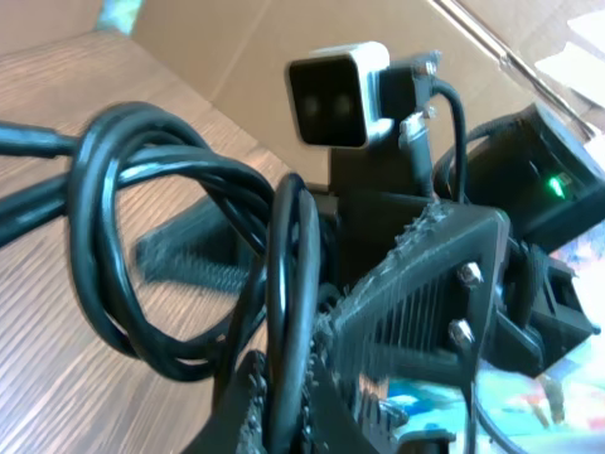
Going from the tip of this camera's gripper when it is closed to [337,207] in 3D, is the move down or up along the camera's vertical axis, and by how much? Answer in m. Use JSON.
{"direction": "up", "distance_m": 0.043}

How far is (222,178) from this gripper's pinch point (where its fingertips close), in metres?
0.053

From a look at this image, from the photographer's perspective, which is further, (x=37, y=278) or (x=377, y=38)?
(x=377, y=38)

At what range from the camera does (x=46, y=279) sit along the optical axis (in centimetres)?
45.7

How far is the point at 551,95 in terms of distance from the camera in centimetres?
71.0

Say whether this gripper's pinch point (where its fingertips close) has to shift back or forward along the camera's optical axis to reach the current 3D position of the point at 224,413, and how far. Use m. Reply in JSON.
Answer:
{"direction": "back", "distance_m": 0.031}

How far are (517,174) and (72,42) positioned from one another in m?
0.791

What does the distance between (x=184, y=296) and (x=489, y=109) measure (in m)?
0.615

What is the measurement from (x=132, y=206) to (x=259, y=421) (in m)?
0.577

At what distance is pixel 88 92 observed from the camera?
672 millimetres

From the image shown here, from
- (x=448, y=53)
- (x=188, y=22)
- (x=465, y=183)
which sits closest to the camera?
(x=465, y=183)

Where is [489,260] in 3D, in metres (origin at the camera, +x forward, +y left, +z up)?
(0.141, -0.064, -0.011)

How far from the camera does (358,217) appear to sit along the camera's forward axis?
0.192m

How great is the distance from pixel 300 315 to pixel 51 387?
429mm

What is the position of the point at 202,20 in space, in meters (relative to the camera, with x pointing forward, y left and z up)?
(0.791, 0.196, 0.402)

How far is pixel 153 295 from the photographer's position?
52.7cm

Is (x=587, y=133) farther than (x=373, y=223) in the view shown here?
Yes

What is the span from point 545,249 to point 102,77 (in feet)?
2.442

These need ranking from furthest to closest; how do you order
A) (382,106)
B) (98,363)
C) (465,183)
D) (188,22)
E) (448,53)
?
(188,22)
(448,53)
(98,363)
(465,183)
(382,106)

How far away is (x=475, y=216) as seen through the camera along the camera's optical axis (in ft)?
0.460

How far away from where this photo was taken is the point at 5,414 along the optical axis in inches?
14.38

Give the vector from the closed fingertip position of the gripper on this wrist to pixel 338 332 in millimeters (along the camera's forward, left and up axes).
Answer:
(13, -13, 6)

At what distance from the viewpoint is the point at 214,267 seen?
198mm

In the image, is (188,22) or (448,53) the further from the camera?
(188,22)

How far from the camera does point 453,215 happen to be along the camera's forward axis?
0.469 ft

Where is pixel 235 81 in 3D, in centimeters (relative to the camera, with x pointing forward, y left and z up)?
(84.1, 14.0, 30.0)

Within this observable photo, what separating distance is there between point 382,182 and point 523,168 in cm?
7.5
